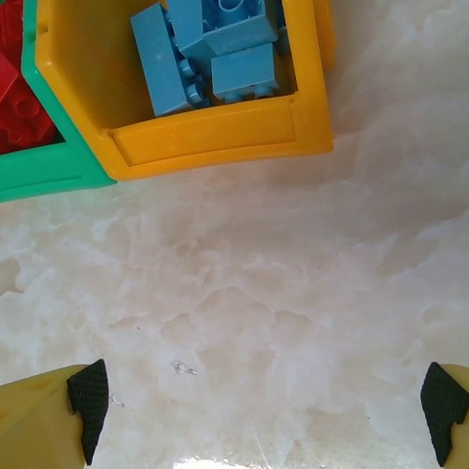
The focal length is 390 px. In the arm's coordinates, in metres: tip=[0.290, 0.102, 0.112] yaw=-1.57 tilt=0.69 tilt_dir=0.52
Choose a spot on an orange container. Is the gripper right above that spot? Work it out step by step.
Orange container: pixel (88, 58)
Spot straight below the gripper: (341, 337)
Error right in the picture ≈ -0.105 m
Error up in the picture ≈ 0.134 m
Picture right, in the arm's axes = (cos(yaw), sin(yaw)) = (cos(-1.57), sin(-1.57)) = (0.001, -1.000)
Picture up, in the arm's axes = (-sin(yaw), cos(yaw)) = (1.000, 0.001)
Move = error right * picture right + error up * picture up = -0.105 * (0.001, -1.000) + 0.134 * (1.000, 0.001) = (0.134, 0.105) m
Target = tip + move = (0.290, 0.102) + (0.134, 0.105) = (0.424, 0.207) m
Length of the move = sqrt(0.134^2 + 0.105^2) = 0.170 m
Lined up (within 0.02 m)? 0.170 >= 0.02, so no
